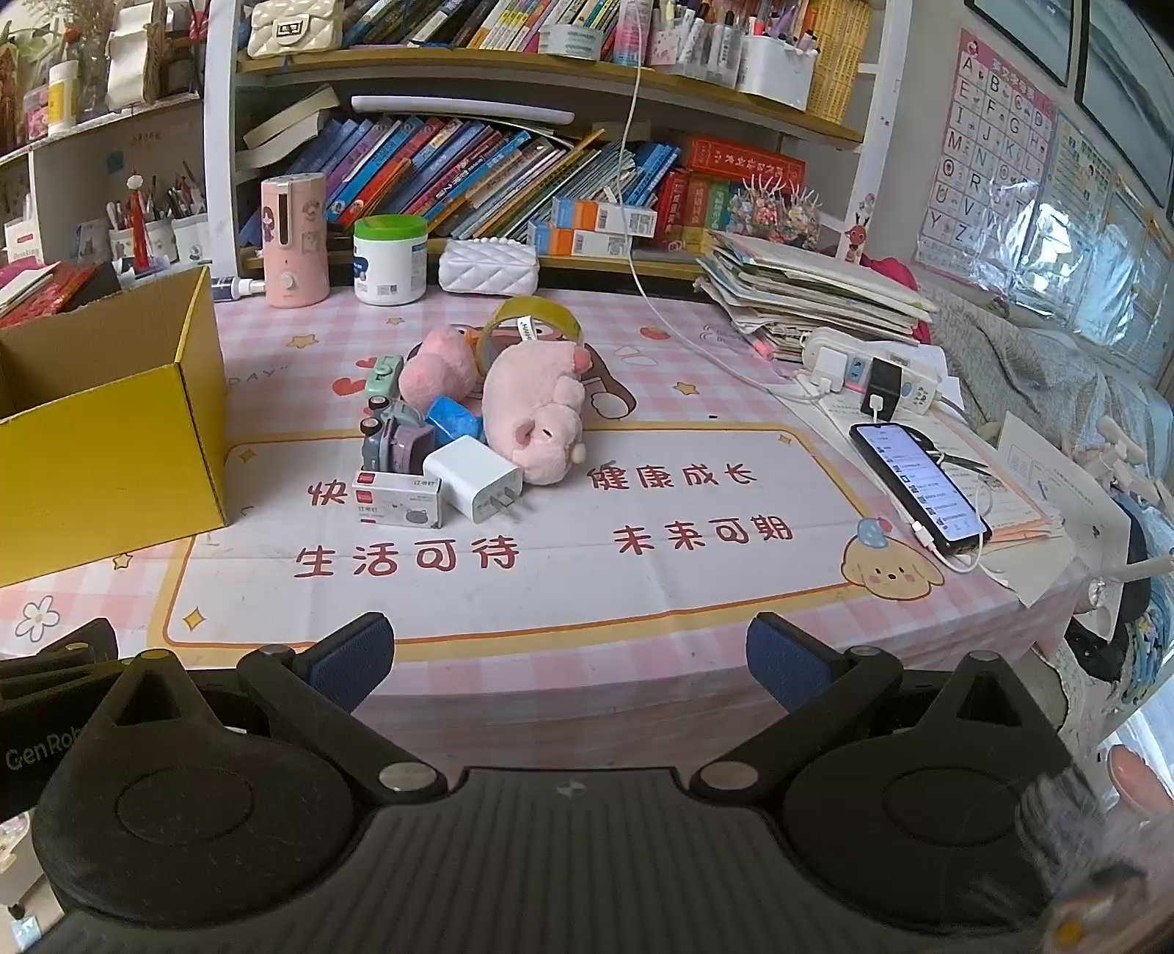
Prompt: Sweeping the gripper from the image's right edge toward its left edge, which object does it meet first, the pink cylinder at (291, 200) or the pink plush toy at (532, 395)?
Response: the pink plush toy

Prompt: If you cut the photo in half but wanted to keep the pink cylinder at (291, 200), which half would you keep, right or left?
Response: left

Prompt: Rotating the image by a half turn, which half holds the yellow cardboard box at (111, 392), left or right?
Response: right

